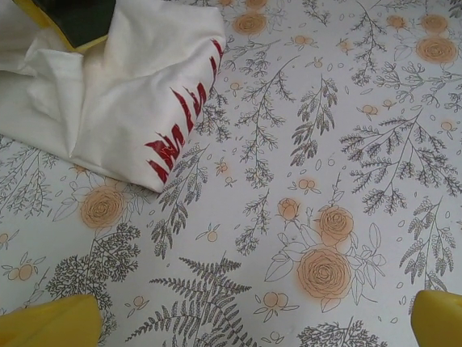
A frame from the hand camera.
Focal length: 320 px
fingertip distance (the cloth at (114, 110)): 0.259 metres
